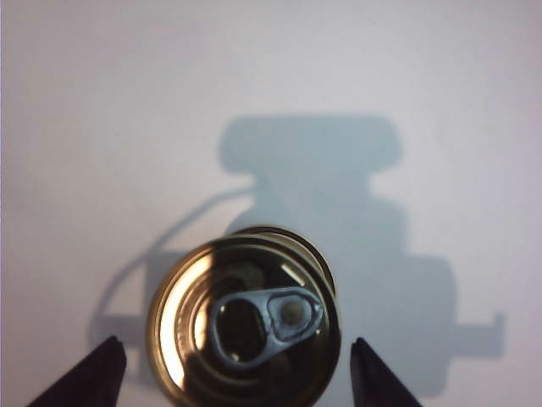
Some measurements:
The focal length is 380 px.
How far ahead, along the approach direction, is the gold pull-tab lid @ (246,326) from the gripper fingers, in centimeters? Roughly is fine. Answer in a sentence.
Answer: The gold pull-tab lid @ (246,326) lies ahead of the gripper tips, along the gripper axis, by 1 cm.
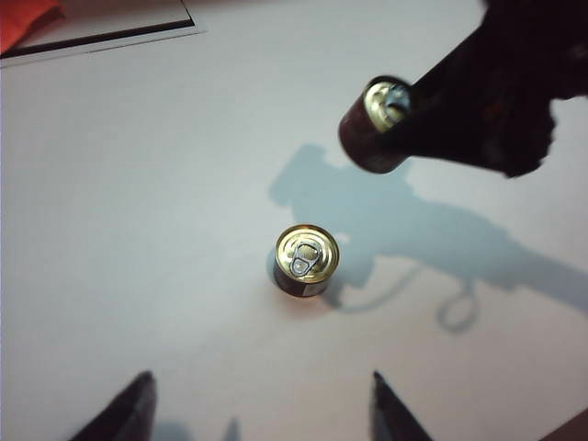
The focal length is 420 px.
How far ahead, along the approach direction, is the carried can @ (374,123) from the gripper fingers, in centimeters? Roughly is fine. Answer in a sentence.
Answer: The carried can @ (374,123) lies ahead of the gripper tips, along the gripper axis, by 19 cm.
